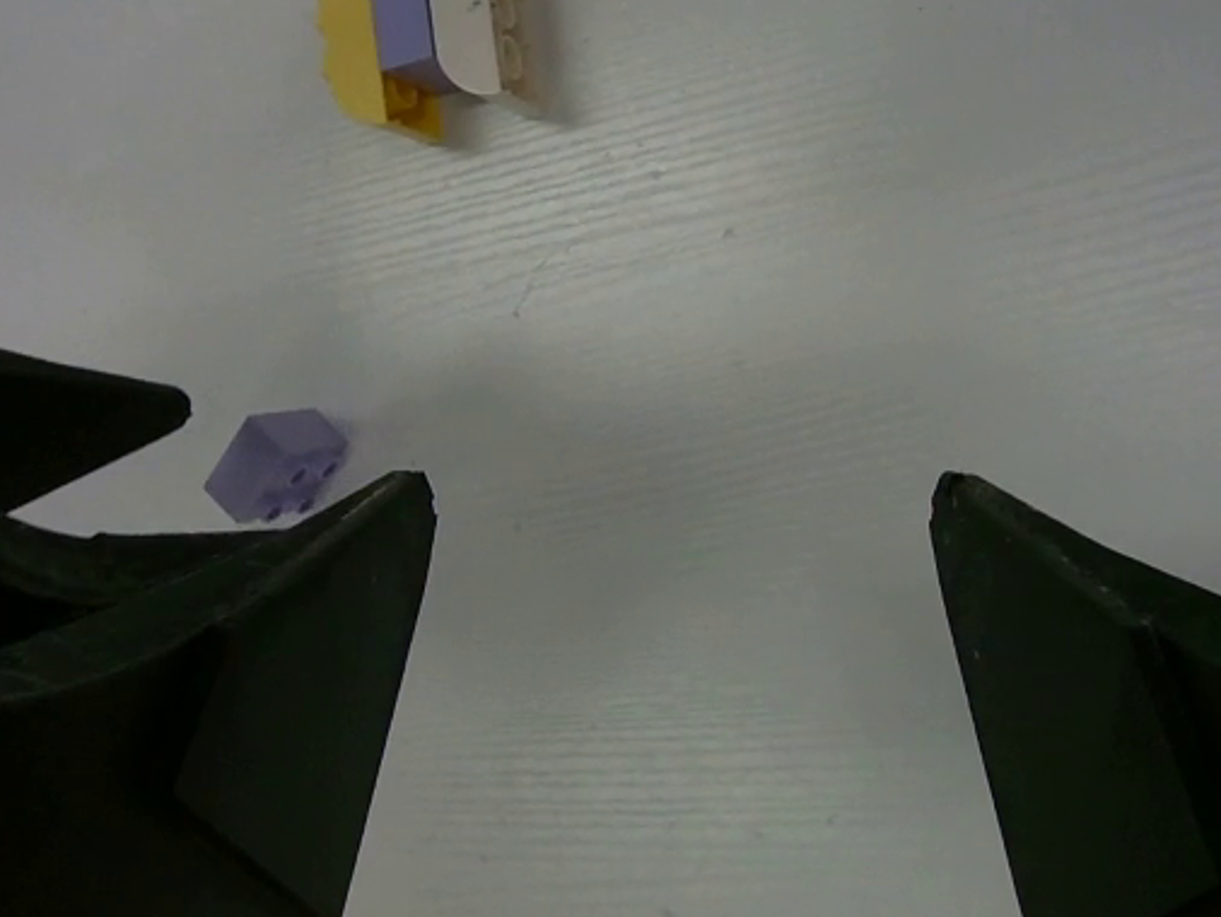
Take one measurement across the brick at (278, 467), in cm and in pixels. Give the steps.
Real size ≈ 3.4 cm
Edges: (235, 437), (316, 493)
Size in the image = √((316 − 235)² + (493 − 437)²) = 98 px
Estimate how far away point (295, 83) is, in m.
0.33
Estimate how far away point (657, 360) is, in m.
0.29
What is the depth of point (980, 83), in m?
0.26
